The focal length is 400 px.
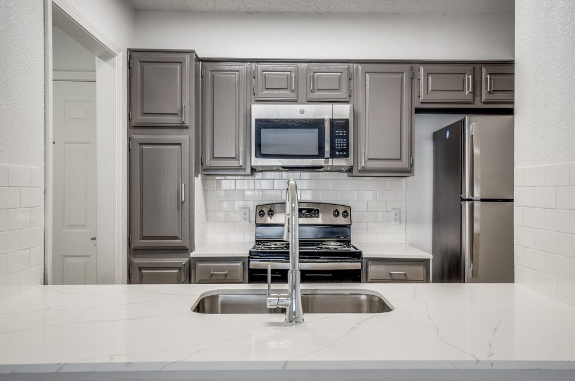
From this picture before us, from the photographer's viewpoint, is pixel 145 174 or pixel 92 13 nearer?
pixel 92 13

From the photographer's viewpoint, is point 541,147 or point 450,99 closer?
point 541,147

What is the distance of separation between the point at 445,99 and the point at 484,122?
0.42 m

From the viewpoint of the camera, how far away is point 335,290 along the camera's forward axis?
59.7 inches

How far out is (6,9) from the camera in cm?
146

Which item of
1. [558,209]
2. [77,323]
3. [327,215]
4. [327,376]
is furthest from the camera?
[327,215]

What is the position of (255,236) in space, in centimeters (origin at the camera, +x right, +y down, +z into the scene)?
(-26, 37, 326)

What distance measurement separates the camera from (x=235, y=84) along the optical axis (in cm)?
298

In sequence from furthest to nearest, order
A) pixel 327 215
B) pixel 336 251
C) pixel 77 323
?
pixel 327 215 → pixel 336 251 → pixel 77 323

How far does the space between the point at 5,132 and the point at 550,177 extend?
6.36ft

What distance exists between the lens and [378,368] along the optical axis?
2.86ft

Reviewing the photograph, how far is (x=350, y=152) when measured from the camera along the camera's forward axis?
9.71ft

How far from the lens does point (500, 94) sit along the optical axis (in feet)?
9.78

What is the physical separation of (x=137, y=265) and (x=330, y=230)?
4.90 feet

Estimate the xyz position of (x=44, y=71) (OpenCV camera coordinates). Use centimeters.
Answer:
(-105, -52, 174)

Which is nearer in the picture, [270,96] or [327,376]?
[327,376]

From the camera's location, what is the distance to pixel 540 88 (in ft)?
4.74

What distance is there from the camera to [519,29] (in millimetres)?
1595

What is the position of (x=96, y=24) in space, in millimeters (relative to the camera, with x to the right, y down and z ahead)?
(-1151, -1003, 2413)

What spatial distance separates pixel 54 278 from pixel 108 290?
2.38 meters

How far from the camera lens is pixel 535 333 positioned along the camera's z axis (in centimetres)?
102

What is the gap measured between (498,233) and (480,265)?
0.24 meters

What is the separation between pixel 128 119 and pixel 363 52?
6.23 ft
